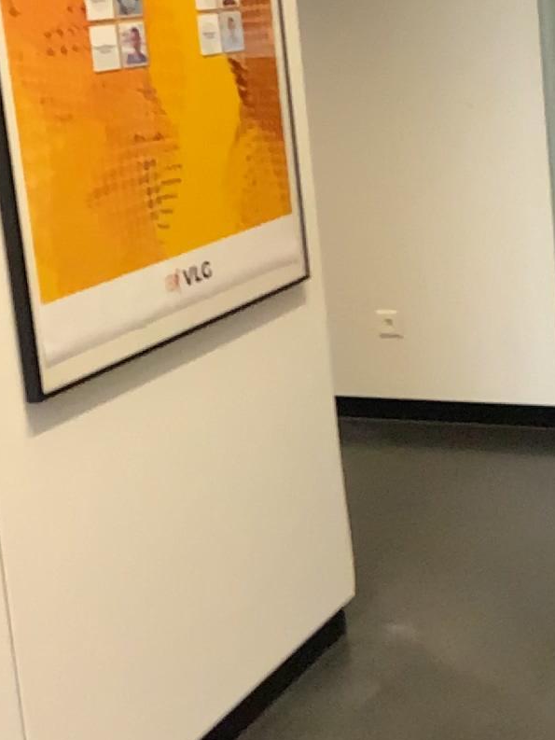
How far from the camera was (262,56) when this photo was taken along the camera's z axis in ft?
9.76

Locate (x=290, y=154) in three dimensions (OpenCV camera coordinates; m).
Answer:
(0.03, -0.45, 3.10)

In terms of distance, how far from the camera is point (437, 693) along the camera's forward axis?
3.12 m

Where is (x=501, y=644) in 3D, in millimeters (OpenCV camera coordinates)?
(491, 598, 3294)

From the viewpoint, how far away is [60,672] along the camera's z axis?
252 centimetres

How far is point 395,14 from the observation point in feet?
15.1

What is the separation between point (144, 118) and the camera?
103 inches

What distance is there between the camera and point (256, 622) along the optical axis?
10.1 ft

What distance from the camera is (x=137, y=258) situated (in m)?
2.61

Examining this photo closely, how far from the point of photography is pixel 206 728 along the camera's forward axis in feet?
9.66

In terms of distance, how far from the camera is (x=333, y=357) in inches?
195

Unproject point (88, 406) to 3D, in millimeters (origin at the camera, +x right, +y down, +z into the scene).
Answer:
(-317, 59, 2535)
